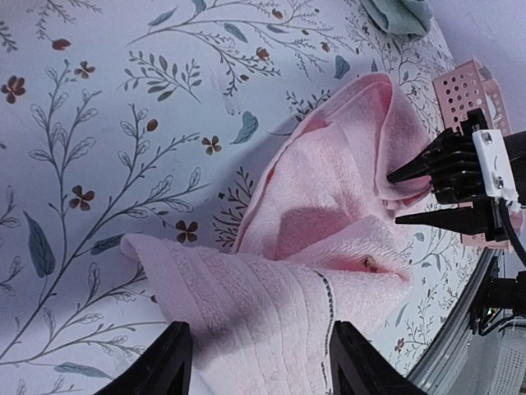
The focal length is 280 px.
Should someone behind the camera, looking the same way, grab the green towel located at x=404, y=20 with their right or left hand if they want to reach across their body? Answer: Left.
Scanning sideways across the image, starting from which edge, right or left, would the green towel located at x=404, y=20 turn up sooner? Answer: Right.
